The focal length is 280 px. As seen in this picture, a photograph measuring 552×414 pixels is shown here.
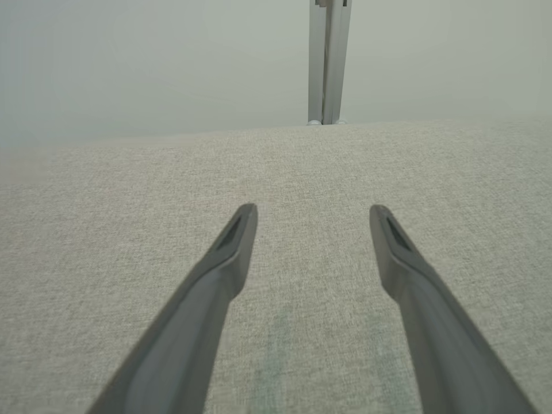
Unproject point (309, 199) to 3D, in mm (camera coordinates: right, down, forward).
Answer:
(27, -6, 216)

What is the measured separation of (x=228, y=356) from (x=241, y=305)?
0.084ft

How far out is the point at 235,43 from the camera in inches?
20.46

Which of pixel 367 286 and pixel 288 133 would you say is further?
pixel 288 133

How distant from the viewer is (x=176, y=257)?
182mm

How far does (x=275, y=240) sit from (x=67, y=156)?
9.91 inches

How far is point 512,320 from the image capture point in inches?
5.33

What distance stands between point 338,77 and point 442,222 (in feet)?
1.576

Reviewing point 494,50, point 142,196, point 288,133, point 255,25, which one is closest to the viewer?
point 142,196

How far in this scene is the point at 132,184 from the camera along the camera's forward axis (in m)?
0.245

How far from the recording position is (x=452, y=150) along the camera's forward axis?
0.870 ft

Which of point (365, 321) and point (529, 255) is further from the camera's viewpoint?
point (529, 255)

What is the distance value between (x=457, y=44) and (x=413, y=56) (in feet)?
0.339

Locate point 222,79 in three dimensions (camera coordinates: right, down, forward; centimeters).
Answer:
(-10.4, -25.5, 55.9)

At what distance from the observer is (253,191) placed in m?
0.227

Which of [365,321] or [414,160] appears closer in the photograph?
[365,321]

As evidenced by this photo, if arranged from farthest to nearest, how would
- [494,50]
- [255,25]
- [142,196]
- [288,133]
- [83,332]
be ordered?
1. [494,50]
2. [255,25]
3. [288,133]
4. [142,196]
5. [83,332]

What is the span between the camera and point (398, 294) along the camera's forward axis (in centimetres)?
7.6

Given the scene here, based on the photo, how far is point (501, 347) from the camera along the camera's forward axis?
0.417 feet

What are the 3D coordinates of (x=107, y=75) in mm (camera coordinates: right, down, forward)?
(-314, -247, 537)

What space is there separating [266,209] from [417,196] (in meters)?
0.119

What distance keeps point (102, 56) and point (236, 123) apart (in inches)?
10.41

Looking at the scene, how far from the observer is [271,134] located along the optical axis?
32.1 cm
